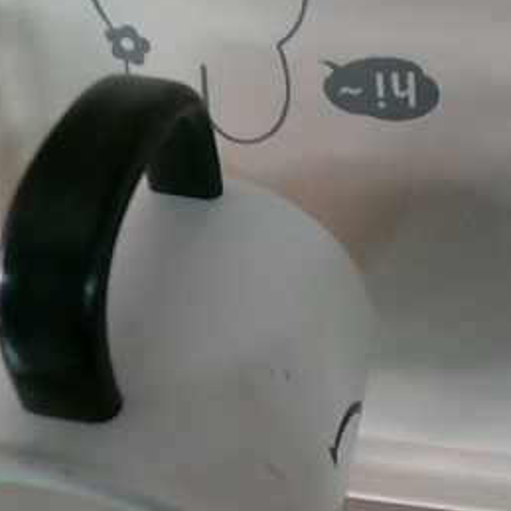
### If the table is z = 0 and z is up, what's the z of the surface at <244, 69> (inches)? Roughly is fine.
0

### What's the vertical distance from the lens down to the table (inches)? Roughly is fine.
7

